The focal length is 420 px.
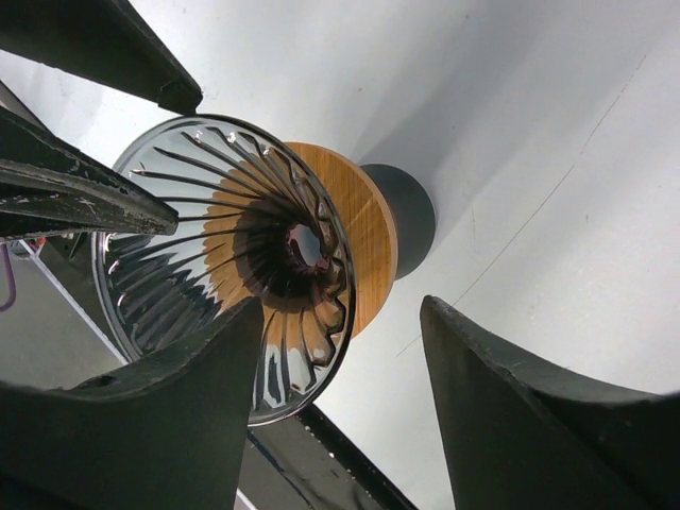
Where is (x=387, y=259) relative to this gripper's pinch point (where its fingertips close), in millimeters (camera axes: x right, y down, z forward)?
(19, -16, 30)

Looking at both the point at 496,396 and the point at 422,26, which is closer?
the point at 496,396

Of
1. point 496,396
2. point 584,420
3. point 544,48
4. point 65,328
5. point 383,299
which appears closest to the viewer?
point 584,420

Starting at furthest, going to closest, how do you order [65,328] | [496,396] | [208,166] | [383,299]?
[65,328]
[383,299]
[208,166]
[496,396]

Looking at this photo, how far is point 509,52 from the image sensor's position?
0.270m

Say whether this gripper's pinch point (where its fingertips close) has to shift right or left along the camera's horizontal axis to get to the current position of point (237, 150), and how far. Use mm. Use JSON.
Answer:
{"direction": "left", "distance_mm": 37}

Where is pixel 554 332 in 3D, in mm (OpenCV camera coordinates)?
(147, 52, 290)

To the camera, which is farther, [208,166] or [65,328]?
[65,328]

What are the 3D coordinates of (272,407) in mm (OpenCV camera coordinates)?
(-26, 53, 147)

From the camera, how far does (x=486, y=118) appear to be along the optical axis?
0.927 ft

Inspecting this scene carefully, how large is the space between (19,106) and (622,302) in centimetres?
60.7

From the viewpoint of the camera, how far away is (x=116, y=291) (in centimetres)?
16.6

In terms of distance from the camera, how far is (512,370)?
0.266 ft

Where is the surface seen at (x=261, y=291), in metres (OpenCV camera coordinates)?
(-0.041, 0.017, 0.204)

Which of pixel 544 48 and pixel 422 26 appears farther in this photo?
pixel 422 26

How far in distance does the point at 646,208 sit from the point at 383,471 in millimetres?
289

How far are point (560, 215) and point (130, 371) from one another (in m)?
0.273

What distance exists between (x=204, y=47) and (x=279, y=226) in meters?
0.240

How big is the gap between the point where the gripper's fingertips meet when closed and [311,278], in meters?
0.056

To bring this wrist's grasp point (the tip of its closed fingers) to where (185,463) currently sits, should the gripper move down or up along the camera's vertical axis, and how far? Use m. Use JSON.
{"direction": "down", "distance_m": 0.023}

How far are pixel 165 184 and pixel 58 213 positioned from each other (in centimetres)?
4.0

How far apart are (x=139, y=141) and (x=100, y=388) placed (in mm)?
100

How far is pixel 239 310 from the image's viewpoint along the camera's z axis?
12.7 cm

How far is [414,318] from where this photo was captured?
1.073ft

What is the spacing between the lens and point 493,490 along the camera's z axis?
8.2cm

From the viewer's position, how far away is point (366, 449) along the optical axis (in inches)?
14.44

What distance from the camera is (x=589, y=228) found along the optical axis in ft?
0.889
